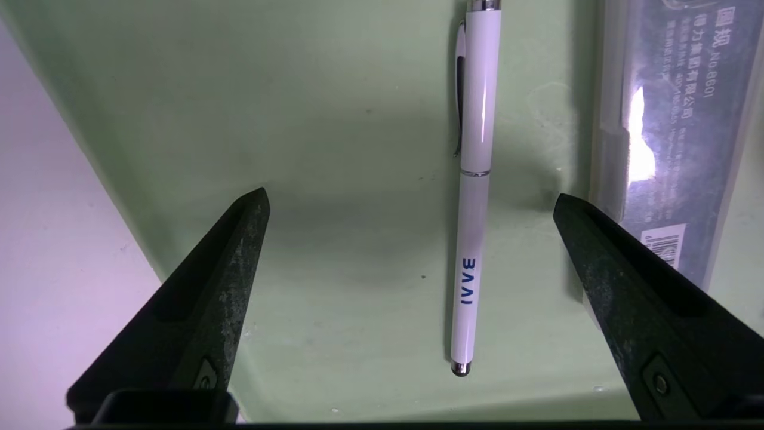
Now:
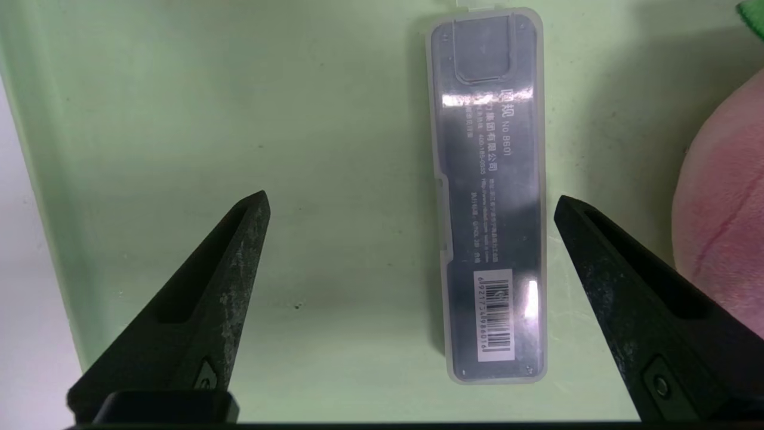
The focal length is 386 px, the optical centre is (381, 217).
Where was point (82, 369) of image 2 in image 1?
hidden
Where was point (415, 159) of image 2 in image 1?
[569, 105]
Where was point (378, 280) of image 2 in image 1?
[515, 242]
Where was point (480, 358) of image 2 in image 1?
hidden
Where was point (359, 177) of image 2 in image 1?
[500, 133]
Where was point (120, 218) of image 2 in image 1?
[213, 210]
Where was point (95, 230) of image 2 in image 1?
[186, 225]
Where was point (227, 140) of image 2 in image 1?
[334, 105]
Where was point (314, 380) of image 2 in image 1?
[443, 340]
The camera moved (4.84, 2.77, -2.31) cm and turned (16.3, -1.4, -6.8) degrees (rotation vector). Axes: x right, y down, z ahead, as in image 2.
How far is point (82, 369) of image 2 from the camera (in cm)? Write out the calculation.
In image 1: hidden, so can't triangulate
Depth by eye ≈ 16.7 cm
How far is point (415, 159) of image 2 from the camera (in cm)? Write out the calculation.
In image 1: (569, 105)
Lens distortion: small
With the camera's turn undone = (569, 105) rotated by (-16.3, 1.4, 6.8) degrees = (580, 240)
Disparity in x = 580 - 415 = 165 px
Pixels from centre = 580 - 381 = 199 px
Depth = (focal length × move right - pixels from centre × move ahead) / disparity = (386 × 4.84 - 199 × (-2.31)) / 165 = (1868.24 - (-459.69)) / 165 = 2327.93 / 165 = 14.1 cm
